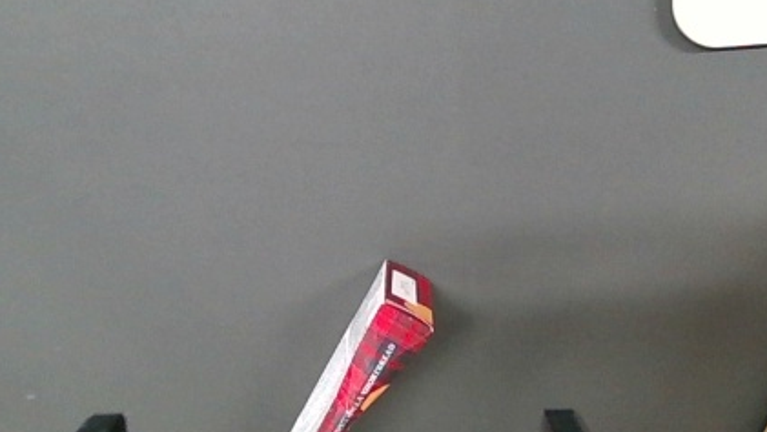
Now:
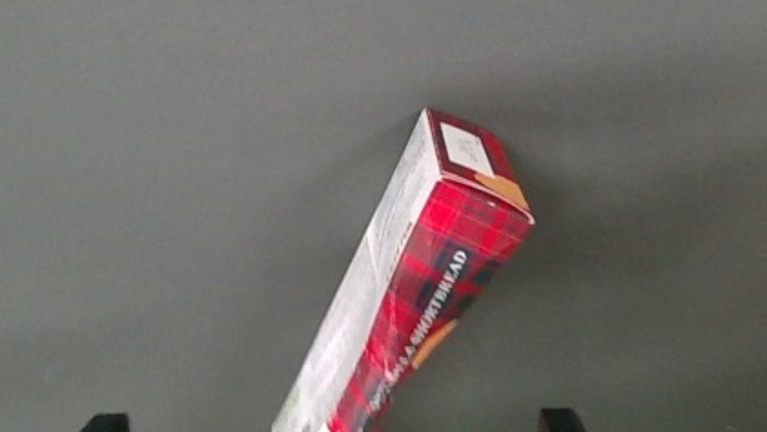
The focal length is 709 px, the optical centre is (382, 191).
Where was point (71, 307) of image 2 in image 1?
[151, 367]
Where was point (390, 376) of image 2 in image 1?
[348, 413]
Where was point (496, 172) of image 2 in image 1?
[418, 301]
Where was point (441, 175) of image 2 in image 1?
[384, 301]
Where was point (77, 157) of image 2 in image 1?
[172, 272]
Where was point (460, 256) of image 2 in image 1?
[391, 346]
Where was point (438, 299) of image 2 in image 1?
[377, 370]
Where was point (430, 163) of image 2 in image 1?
[381, 293]
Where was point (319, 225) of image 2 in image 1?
[315, 326]
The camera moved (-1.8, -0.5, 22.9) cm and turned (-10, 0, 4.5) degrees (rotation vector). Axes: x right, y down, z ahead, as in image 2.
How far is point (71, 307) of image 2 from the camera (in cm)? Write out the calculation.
Match in image 1: (151, 367)
Lens distortion: small
Corrected for the turn = (151, 367) rotated by (10, 0, -4.5) degrees = (167, 257)
Disparity in x = 167 - 71 = 96 px
Pixels from centre = 167 - 382 = -215 px
Depth = (focal length * move right - pixels from centre * move ahead) / disparity = (709 * (-1.8) - (-215) * 22.9) / 96 = (-1276.2 - (-4923.5)) / 96 = 3647.3 / 96 = 38.0 cm
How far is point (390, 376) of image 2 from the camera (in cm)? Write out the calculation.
Match in image 1: (348, 413)
Lens distortion: small
Corrected for the turn = (348, 413) rotated by (10, 0, -4.5) degrees = (361, 285)
Disparity in y = 285 - 376 = -91 px
Pixels from centre = 285 - 191 = 94 px
Depth = (focal length * move down - pixels from centre * move ahead) / disparity = (709 * (-0.5) - 94 * 22.9) / (-91) = (-354.5 - 2152.6) / (-91) = -2507.1 / (-91) = 27.6 cm
